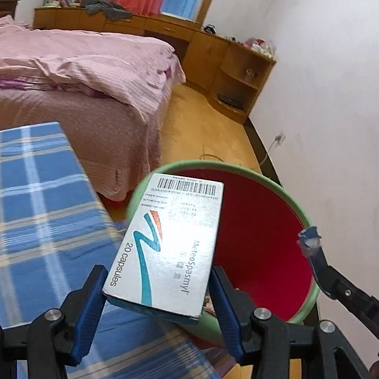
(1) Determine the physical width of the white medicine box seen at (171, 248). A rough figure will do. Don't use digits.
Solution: Forty-eight millimetres
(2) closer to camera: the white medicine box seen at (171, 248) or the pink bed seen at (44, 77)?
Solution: The white medicine box
